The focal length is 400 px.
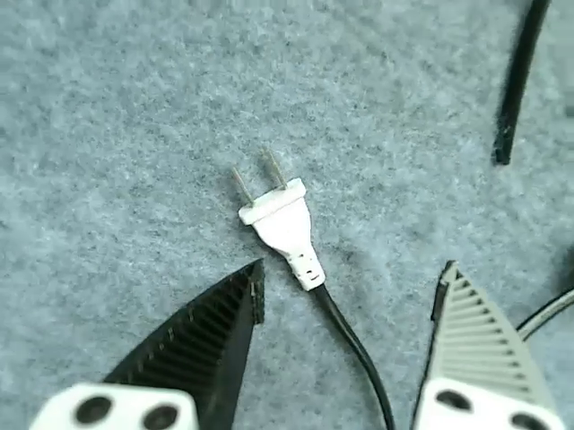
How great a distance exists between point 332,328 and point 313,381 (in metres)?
0.025

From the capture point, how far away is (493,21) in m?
0.134

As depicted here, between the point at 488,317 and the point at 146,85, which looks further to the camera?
the point at 146,85

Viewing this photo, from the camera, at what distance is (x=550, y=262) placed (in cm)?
15.9

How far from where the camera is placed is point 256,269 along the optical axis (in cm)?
12.5

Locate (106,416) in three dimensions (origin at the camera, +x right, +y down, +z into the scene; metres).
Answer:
(-0.032, 0.035, 0.071)

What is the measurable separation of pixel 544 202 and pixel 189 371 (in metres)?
0.140

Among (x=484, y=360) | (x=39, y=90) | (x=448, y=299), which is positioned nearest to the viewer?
(x=484, y=360)

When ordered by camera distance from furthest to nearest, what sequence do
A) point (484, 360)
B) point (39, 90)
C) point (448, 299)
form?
1. point (39, 90)
2. point (448, 299)
3. point (484, 360)

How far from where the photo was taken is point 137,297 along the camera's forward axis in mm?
150

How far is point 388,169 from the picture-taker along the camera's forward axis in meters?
0.144

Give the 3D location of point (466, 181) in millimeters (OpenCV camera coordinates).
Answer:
(65, -13, 148)

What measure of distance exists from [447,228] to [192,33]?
0.367 ft

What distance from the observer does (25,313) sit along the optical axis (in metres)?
0.148

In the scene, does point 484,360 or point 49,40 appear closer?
point 484,360

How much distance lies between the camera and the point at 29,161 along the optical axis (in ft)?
0.442

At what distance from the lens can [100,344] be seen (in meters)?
0.154

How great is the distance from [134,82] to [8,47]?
0.039 meters

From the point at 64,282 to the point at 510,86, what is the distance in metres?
0.171

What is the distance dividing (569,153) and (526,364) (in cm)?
9.9

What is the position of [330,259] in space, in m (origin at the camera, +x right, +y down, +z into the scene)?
(0.016, 0.016, 0.152)

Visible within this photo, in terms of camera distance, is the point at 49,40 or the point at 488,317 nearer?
the point at 488,317

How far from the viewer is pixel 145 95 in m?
0.132
